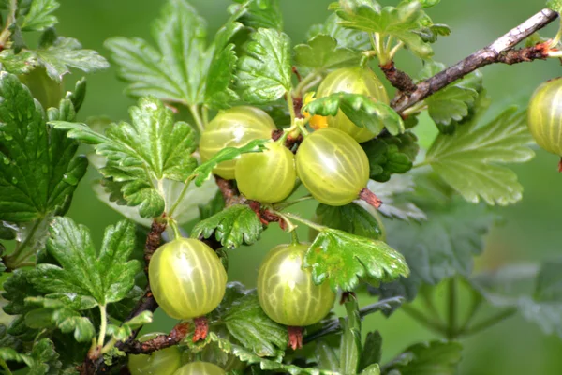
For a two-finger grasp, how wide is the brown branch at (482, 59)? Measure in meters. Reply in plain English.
From the image, the width of the brown branch at (482, 59) is estimated at 0.004 metres.

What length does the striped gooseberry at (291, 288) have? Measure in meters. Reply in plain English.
Measured along its longest side, the striped gooseberry at (291, 288) is about 0.018 metres.

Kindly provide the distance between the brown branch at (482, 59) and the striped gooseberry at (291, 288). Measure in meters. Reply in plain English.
The direct distance between the brown branch at (482, 59) and the striped gooseberry at (291, 288) works out to 0.064 metres.

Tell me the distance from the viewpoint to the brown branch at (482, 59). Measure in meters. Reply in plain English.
The distance from the camera to the brown branch at (482, 59) is 0.221 metres.

